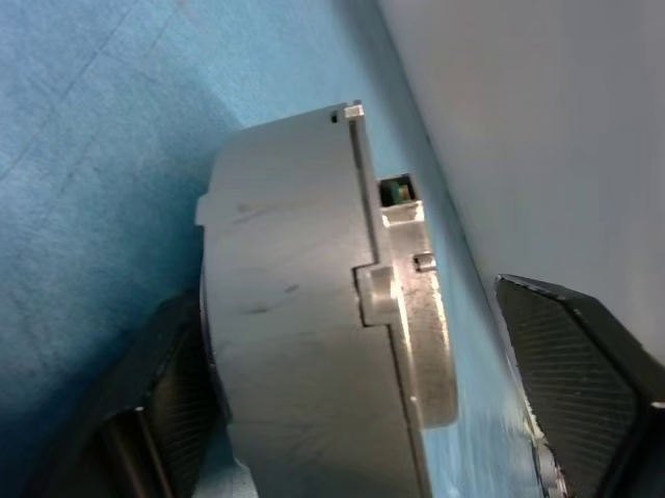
Prompt: Give me the range from the camera to point (x=131, y=315).
Response: Roughly 8.8 centimetres.

Prompt: Estimate how far from the lens point (x=110, y=193) is.
Response: 8.9 centimetres or so.

Prompt: How far apart, point to point, are point (x=169, y=76) and point (x=263, y=350)?
Response: My estimate is 8.5 centimetres.

Prompt: Where along the depth axis is point (x=263, y=350), counting from the camera?
Response: The camera is 6.8 centimetres from point (x=263, y=350).

Prompt: How far from the camera would you say point (x=141, y=55) is?
Response: It's 10.5 centimetres away.

Prompt: Could you check which is nearer to the camera, point (x=79, y=303) or point (x=169, y=76)?
Response: It's point (x=79, y=303).

